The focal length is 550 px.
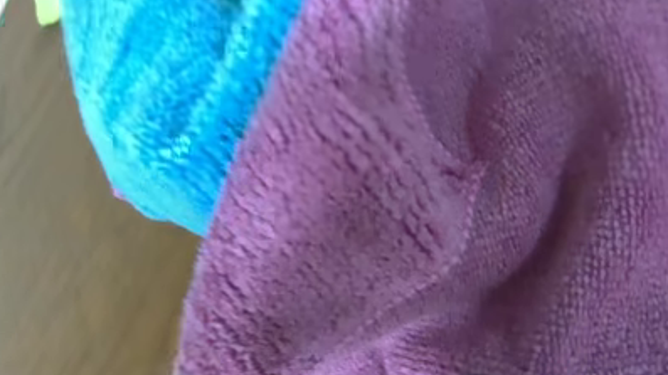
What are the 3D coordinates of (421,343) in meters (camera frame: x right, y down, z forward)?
(0.021, 0.037, 0.129)

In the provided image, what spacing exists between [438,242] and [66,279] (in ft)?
0.853

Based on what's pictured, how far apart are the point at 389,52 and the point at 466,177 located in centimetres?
3.1

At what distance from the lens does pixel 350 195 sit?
10.9 cm

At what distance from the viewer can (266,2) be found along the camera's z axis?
0.121 m

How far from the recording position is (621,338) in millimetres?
104

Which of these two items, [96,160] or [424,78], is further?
[96,160]

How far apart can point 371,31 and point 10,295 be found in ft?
1.079

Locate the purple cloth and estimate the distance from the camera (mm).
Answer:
[549,172], 115 mm

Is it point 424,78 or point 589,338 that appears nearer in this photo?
point 589,338

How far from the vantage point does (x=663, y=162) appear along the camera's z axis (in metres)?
0.107

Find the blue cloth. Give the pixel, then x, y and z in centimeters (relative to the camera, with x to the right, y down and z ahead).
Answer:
(169, 63), at (-4.1, -3.1, 13.8)

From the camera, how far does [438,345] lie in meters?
0.127

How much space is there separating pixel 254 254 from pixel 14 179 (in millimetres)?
316

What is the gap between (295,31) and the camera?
0.110m

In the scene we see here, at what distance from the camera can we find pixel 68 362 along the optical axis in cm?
28.8

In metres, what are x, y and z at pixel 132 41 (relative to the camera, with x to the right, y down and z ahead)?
(-0.055, -0.040, 0.149)

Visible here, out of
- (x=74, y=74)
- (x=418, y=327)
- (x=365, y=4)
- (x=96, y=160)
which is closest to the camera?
(x=365, y=4)

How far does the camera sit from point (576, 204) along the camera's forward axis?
0.110m
